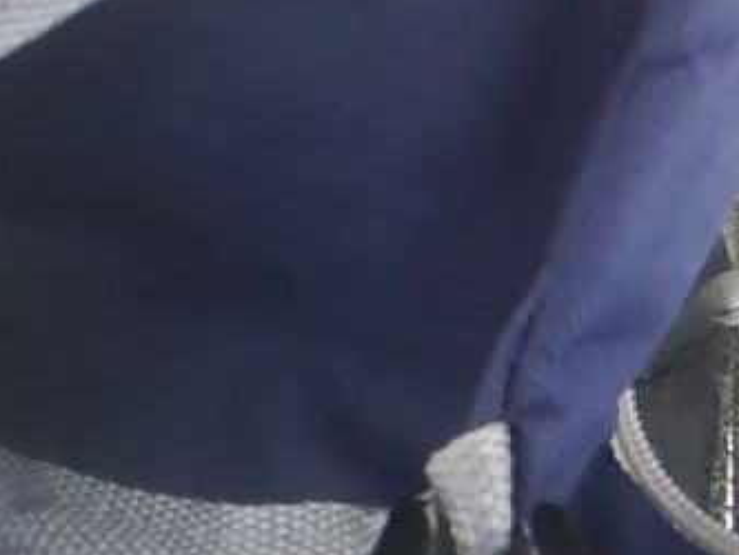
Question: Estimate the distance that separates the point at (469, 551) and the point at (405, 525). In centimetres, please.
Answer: 1 centimetre

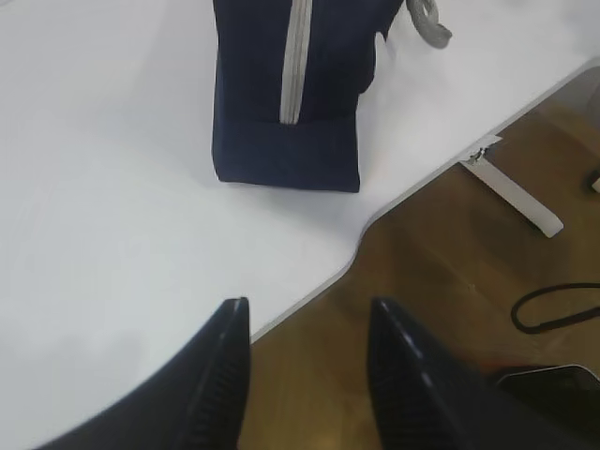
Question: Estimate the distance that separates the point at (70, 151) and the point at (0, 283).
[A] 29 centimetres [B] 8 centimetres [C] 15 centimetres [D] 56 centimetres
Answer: [C]

